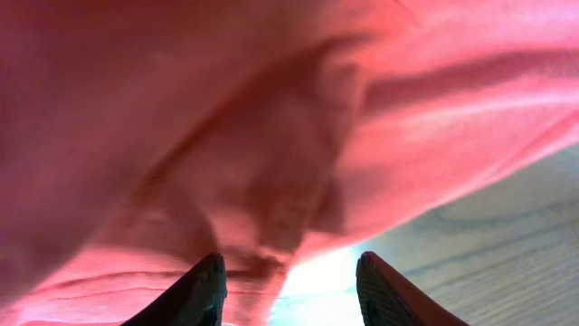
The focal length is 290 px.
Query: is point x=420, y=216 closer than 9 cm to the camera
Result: Nope
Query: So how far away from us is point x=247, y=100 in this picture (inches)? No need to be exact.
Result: I'd estimate 4 in.
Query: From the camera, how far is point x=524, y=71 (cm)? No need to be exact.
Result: I'd estimate 11 cm.
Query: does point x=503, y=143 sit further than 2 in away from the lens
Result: Yep
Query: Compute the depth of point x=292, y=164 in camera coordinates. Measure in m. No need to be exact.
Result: Point x=292, y=164 sits about 0.10 m away.
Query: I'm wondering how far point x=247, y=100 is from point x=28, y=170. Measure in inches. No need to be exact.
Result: Approximately 3 in.
